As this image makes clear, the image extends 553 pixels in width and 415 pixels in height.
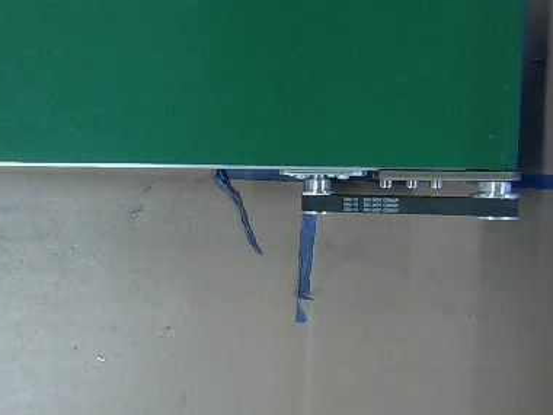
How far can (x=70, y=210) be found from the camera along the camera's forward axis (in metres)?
0.461

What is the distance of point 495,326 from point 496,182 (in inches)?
4.88

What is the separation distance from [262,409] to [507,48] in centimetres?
27.9

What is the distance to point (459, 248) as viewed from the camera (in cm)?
46.4

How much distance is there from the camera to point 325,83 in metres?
0.390

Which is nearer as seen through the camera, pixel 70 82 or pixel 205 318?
pixel 70 82

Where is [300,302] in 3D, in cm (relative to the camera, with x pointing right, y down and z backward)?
(1.6, 6.5, -46.5)

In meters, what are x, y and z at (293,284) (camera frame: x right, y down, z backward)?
(0.011, 0.053, -0.464)

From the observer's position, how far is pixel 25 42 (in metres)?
0.388

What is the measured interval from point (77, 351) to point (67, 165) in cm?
14.8

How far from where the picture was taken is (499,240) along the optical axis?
464 millimetres

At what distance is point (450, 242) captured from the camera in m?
0.464

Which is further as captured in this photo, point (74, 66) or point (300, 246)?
point (300, 246)

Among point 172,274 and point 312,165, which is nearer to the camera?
point 312,165

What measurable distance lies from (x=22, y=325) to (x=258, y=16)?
26.5 cm

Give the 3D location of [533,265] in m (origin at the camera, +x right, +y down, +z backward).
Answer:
(0.172, 0.040, -0.465)

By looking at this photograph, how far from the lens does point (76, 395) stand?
1.532ft

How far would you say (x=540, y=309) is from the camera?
1.530 feet

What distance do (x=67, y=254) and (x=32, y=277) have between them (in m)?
0.030

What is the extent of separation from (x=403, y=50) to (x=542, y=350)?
0.229m

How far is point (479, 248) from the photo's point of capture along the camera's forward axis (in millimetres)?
464
